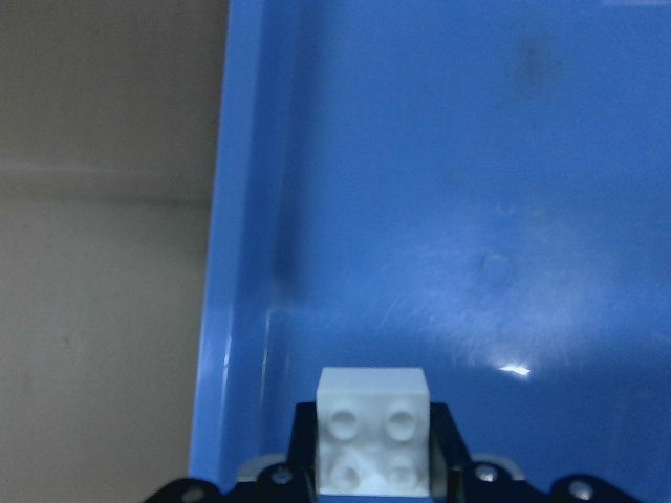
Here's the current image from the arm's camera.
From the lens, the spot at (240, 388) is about 0.217 meters away.
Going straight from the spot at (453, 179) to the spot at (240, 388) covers 0.134 meters.
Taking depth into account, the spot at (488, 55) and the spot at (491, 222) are 0.074 meters apart.
